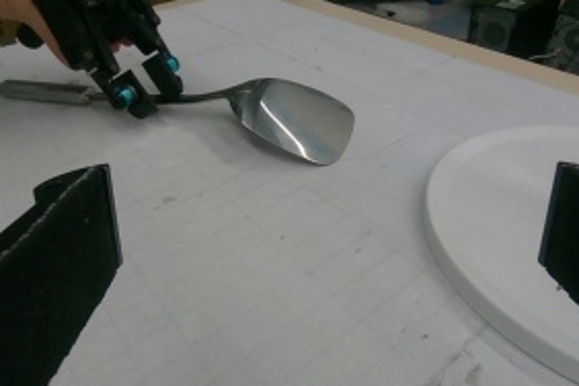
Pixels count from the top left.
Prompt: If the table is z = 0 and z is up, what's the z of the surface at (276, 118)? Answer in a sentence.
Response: Its height is 2.7 centimeters.

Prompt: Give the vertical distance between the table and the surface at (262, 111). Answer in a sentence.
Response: Its height is 3.1 centimeters.

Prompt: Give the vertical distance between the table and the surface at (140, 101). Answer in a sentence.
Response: It's 2.4 centimeters up.

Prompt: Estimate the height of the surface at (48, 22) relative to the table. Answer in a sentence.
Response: It's 9.0 centimeters up.

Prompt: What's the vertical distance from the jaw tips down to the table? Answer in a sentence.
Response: The tips are 11.5 centimeters up.

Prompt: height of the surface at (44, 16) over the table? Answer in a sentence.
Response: It's 9.5 centimeters up.

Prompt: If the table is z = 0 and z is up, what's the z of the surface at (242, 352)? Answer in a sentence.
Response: Its height is 0.0 centimeters.

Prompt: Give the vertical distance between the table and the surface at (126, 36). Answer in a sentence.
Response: Its height is 6.4 centimeters.

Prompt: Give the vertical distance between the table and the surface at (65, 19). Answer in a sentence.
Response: Its height is 9.3 centimeters.

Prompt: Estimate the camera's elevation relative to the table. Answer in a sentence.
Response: The camera is at 18.5 centimeters.

